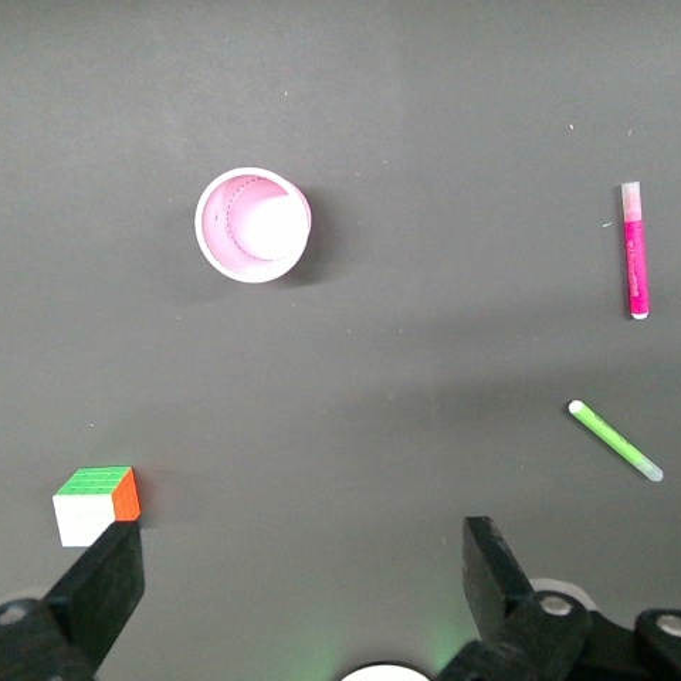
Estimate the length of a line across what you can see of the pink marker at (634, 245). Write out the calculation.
Real size: about 13.0 cm
Edges: (629, 183), (641, 318)
Size in the image = sqrt((641 - 629)^2 + (318 - 183)^2) = 136 px
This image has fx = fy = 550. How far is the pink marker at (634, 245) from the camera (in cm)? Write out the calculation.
Distance = focal length * real size / size in the image = 550 * 13.0 / 136 = 52.6 cm
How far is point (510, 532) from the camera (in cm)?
61.5
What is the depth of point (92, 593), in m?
0.12
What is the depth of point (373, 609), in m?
0.65
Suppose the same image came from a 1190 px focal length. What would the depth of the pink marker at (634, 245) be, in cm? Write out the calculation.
Distance = focal length * real size / size in the image = 1190 * 13.0 / 136 = 113.8 cm
